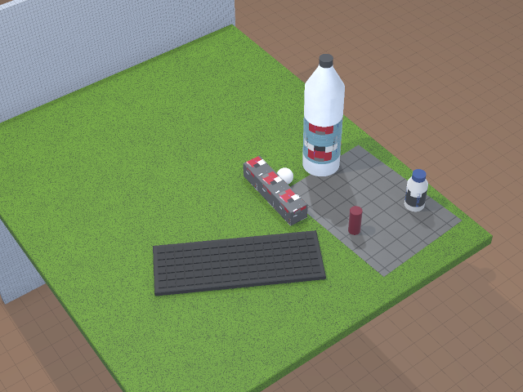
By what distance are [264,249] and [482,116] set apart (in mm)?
1571

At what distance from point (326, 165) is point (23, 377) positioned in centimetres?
107.4

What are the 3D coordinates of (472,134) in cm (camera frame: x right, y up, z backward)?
(75.0, 21.9, -309.7)

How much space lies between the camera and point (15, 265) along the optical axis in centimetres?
252.9

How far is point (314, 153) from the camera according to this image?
6.555ft

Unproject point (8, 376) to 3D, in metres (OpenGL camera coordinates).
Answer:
(-0.704, -0.502, -2.427)

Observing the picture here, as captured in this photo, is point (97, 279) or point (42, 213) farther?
point (42, 213)

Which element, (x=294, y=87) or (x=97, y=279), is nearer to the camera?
(x=97, y=279)

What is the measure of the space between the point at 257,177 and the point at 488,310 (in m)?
0.964

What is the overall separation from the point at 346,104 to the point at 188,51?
97.5 cm

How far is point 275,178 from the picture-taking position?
78.05 inches

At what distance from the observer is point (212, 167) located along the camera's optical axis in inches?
81.58

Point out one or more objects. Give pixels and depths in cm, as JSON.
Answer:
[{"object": "ball", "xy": [286, 175], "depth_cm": 200.0}]

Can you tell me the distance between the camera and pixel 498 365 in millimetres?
2429

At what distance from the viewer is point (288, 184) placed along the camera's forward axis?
201.6cm

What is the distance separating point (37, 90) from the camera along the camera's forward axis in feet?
7.236

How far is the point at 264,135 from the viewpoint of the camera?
2148 mm

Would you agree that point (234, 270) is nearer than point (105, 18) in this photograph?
Yes
